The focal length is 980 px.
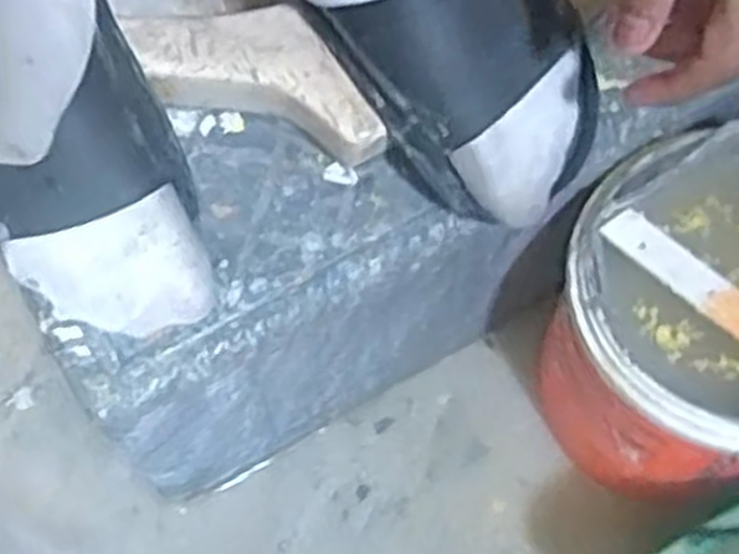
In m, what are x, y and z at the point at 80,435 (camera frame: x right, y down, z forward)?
(-0.206, 0.112, 0.679)

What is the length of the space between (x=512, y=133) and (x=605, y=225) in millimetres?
98

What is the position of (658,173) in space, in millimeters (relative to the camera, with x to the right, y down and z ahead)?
(166, -59, 576)

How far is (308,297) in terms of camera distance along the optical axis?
0.52 metres

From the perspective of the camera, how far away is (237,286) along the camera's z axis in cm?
51.8

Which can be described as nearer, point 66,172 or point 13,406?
point 66,172

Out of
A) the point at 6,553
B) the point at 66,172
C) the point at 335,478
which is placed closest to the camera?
the point at 66,172

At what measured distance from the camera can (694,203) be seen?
0.58 meters

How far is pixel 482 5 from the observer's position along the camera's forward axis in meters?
0.48

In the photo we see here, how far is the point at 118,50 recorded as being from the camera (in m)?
0.51

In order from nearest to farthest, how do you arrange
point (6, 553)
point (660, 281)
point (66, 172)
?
point (66, 172) → point (660, 281) → point (6, 553)

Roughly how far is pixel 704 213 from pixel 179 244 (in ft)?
0.98

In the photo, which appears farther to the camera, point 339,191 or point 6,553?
point 6,553

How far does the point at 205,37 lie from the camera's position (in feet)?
1.71

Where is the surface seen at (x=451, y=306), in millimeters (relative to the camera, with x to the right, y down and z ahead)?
(52, 19, 624)

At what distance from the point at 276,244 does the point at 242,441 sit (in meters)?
0.16

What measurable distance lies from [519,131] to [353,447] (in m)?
0.29

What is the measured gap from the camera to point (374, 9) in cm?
47.2

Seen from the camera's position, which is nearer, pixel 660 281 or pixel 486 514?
pixel 660 281

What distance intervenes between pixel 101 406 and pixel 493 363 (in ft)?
1.05

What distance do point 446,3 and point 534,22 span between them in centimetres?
4.5

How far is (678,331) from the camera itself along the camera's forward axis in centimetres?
53.8

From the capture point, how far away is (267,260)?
52.5 cm
